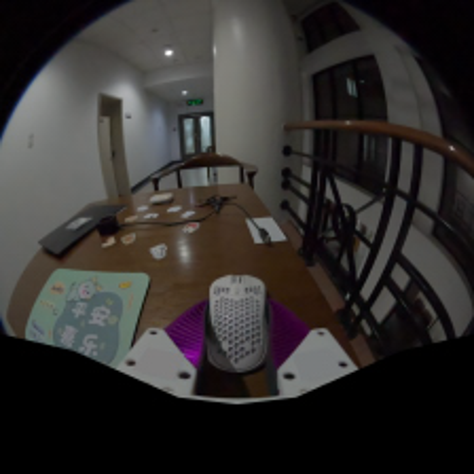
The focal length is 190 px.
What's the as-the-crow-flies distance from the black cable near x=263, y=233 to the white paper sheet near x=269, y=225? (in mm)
56
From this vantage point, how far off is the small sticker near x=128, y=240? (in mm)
344
